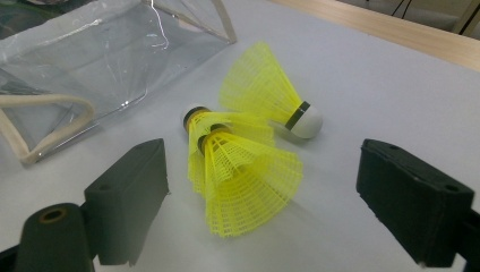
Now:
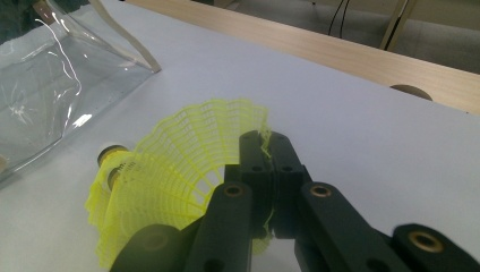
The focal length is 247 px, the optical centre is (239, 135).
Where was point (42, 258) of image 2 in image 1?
hidden
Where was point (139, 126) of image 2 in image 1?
[217, 93]
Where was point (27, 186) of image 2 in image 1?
[110, 138]
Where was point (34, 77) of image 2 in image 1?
[113, 39]
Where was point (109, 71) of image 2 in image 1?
[184, 39]
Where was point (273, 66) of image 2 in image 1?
[358, 47]
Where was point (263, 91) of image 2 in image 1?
[348, 71]
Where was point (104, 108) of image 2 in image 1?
[181, 73]
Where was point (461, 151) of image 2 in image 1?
out of view
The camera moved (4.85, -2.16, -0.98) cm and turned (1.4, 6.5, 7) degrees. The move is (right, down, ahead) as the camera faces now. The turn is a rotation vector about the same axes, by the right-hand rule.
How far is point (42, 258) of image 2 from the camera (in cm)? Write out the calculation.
Match in image 1: hidden, so can't triangulate
Depth by eye: about 17.8 cm
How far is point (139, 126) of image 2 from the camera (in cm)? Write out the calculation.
Match in image 1: (217, 93)
Lens distortion: small
With the camera's turn undone = (217, 93) rotated by (-1.4, -6.5, -7) degrees = (184, 103)
Parallax in x = 184 - 139 = 45 px
Pixels from centre = 184 - 239 = -55 px
Depth = (focal length * move right - pixels from centre * move ahead) / parallax = (247 * 4.85 - (-55) * (-0.98)) / 45 = (1197.95 - 53.9) / 45 = 1144.05 / 45 = 25.4 cm
